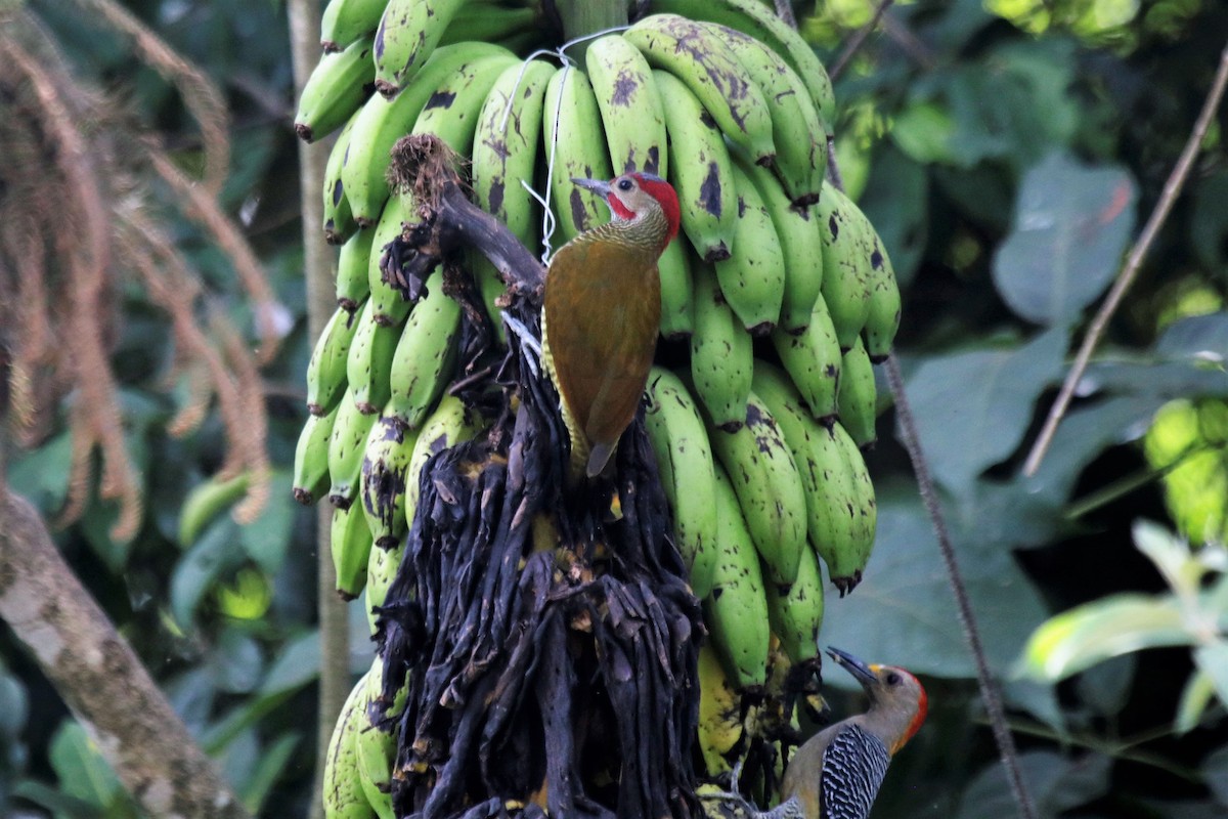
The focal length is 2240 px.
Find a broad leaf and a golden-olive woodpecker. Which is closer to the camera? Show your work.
Broad leaf: at (1064, 240), depth ≈ 194.1 cm
Golden-olive woodpecker: at (608, 313), depth ≈ 125.1 cm
Depths: 125.1 < 194.1
Closer: golden-olive woodpecker
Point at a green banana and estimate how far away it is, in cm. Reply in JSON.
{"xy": [509, 166], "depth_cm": 132.9}
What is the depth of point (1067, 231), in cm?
193.7
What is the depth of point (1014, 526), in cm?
187.4
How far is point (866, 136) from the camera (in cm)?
220.4
